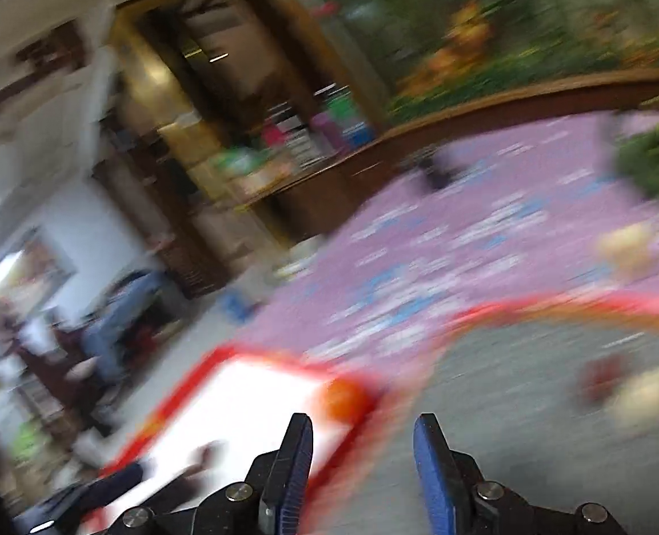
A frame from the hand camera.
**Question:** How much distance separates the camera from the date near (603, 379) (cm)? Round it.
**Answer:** 14 cm

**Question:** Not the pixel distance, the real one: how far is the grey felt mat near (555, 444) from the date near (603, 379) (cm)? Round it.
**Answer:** 4 cm

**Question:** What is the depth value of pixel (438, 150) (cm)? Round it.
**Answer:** 50 cm

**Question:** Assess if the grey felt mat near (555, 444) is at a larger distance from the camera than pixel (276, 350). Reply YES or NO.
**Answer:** NO

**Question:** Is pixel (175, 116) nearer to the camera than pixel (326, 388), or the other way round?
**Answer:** Pixel (326, 388)

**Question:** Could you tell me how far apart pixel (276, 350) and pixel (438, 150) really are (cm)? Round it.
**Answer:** 37 cm

